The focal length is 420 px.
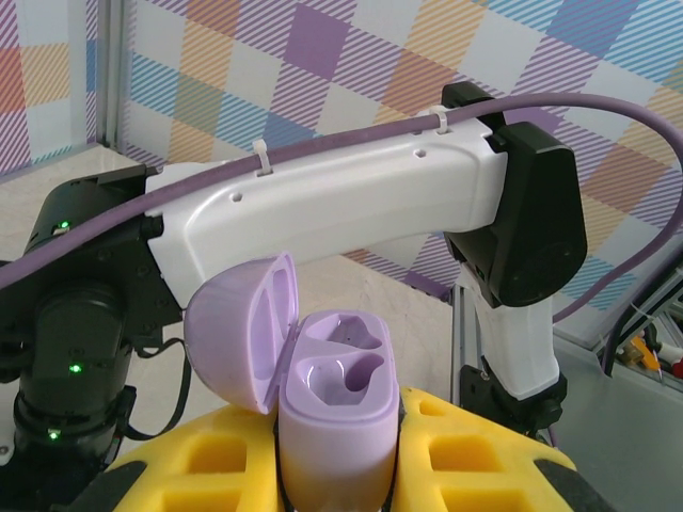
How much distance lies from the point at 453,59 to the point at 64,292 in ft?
2.034

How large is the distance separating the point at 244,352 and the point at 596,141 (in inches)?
28.48

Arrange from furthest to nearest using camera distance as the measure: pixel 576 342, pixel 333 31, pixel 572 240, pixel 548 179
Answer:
pixel 576 342 > pixel 333 31 > pixel 572 240 > pixel 548 179

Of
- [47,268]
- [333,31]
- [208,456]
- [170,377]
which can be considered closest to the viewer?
[208,456]

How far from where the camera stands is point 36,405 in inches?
9.21

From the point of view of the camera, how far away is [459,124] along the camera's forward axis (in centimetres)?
22.1

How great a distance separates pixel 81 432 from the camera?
252 millimetres

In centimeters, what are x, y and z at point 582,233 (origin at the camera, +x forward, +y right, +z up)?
(24.4, 14.5, 1.4)

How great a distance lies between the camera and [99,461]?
0.913 feet

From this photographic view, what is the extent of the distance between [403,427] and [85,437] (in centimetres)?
26.1

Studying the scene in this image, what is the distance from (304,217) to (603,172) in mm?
629

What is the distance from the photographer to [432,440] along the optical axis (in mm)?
67

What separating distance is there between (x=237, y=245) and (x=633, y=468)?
0.673 meters

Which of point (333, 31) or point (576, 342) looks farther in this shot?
point (576, 342)

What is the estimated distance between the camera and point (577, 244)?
0.818 feet

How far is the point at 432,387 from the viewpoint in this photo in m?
0.575

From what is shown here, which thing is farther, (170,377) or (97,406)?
(170,377)

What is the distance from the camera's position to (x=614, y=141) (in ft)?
2.048

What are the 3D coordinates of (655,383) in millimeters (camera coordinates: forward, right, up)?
(776, 600, -236)

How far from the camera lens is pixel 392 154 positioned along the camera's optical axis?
0.208 m

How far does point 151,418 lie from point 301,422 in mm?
415

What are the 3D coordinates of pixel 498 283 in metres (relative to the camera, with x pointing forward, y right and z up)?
(0.256, 0.100, -0.016)

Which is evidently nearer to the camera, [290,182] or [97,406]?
[290,182]
